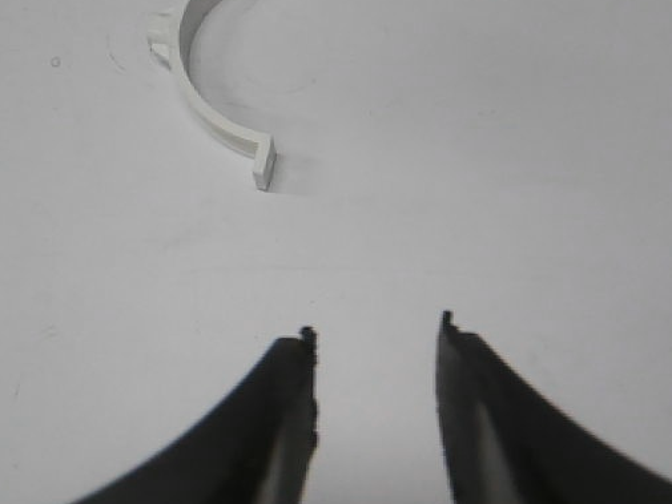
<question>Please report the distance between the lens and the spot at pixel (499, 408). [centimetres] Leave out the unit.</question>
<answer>8.9</answer>
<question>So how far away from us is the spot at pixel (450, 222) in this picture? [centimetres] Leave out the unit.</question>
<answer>31.5</answer>
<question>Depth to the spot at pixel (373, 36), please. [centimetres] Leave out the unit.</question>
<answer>35.0</answer>
